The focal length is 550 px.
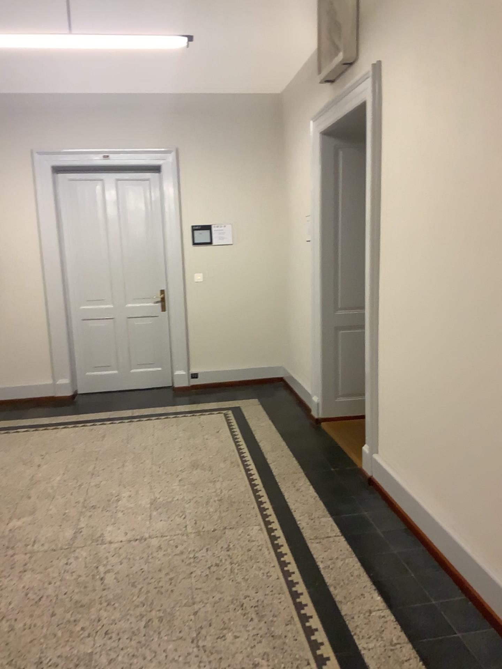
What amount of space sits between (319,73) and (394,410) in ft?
8.78

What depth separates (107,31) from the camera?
3.49m

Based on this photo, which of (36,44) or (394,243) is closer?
(394,243)

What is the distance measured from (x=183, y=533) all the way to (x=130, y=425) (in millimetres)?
1887

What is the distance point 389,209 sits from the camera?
3.07 m

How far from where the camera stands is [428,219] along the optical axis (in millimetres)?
2672

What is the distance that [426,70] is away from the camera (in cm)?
263

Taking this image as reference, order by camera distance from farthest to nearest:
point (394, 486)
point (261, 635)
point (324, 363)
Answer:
point (324, 363)
point (394, 486)
point (261, 635)

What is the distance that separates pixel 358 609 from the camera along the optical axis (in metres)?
2.29

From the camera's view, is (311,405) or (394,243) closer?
(394,243)

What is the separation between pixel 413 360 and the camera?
116 inches

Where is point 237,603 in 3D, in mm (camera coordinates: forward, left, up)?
(2357, 51, -1176)

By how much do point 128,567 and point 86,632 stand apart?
446mm

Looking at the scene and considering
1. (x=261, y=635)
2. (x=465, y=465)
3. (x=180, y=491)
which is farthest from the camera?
(x=180, y=491)

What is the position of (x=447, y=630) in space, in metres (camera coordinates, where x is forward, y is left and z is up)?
(2.17, -0.77, -1.18)

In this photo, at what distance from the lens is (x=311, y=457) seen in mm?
3877

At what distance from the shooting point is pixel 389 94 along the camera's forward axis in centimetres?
304

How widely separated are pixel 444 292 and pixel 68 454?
291 cm

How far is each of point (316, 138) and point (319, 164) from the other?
7.7 inches

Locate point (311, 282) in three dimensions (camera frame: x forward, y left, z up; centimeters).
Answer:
(462, -51, 37)

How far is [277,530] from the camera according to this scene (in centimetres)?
293

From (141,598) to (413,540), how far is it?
1340mm

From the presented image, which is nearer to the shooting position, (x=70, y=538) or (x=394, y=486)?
(x=70, y=538)
